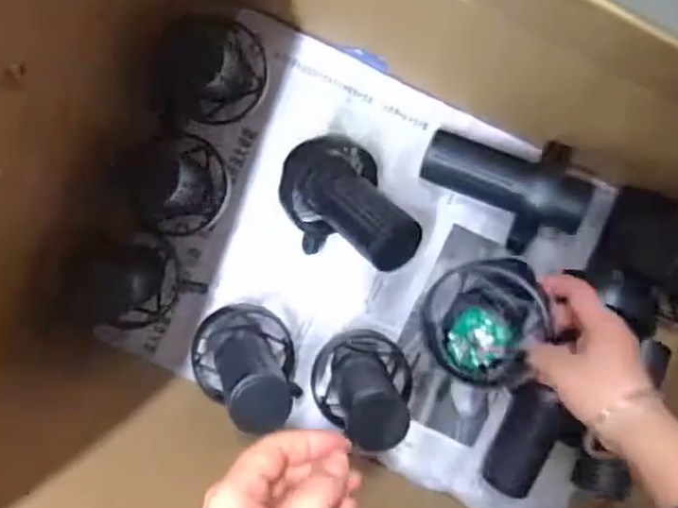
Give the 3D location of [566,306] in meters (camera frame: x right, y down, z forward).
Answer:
(0.164, 0.038, 0.499)

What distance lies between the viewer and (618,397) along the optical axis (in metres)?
0.439

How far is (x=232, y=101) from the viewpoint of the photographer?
0.666 metres

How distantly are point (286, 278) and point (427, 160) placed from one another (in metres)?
0.196

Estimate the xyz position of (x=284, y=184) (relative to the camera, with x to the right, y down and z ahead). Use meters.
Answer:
(-0.053, -0.067, 0.666)

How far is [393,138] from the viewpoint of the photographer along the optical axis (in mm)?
717

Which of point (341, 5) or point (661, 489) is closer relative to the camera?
point (661, 489)

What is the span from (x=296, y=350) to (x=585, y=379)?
34.8 centimetres

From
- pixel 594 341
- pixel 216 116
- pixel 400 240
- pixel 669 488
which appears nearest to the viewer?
pixel 669 488

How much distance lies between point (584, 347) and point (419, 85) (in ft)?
1.187

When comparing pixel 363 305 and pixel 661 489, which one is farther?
pixel 363 305

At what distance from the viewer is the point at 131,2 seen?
577 mm

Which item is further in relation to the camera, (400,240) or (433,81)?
(433,81)

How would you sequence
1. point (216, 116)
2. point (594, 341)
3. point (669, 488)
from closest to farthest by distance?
point (669, 488) → point (594, 341) → point (216, 116)

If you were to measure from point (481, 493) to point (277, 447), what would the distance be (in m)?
0.452

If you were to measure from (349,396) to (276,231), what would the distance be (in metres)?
0.209

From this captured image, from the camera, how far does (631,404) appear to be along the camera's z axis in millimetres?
432

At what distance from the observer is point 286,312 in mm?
740

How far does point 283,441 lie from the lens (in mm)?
360

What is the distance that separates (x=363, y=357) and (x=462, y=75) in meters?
0.301

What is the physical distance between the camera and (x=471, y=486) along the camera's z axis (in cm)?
74.0

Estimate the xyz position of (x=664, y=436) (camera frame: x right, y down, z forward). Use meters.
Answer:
(0.194, 0.109, 0.413)

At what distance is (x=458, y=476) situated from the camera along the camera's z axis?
0.739 m
